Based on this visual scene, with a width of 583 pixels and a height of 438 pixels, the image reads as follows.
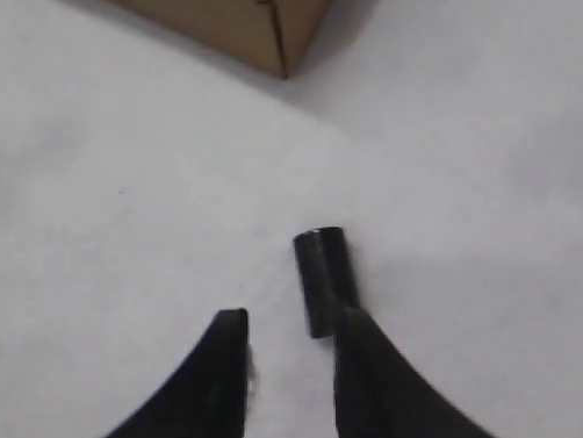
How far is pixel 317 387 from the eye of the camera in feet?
0.617

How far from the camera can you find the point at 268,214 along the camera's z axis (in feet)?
0.655

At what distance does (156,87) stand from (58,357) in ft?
0.332

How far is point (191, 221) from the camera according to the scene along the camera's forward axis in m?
0.201

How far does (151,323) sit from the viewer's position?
19.6cm

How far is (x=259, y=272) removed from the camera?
7.72 inches

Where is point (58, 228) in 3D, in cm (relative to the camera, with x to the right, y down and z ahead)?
(-8.3, 0.3, 20.5)

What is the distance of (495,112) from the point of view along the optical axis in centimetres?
20.0

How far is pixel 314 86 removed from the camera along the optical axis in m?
0.207

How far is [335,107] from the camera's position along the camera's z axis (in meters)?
0.205

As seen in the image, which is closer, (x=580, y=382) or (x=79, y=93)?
(x=580, y=382)

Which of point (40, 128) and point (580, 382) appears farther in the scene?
point (40, 128)

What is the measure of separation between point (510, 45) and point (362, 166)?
0.069 meters

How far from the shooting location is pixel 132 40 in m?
0.217

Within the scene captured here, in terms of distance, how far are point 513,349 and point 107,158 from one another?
15.5cm

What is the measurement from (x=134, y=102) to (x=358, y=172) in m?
0.088

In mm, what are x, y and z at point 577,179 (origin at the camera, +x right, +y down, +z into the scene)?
(97, -13, 193)

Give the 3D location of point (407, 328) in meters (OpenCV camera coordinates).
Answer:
(0.038, 0.036, 0.189)

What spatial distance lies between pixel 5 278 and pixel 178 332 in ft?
0.214

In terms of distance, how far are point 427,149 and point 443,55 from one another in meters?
0.036

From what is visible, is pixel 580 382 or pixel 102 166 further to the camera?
pixel 102 166
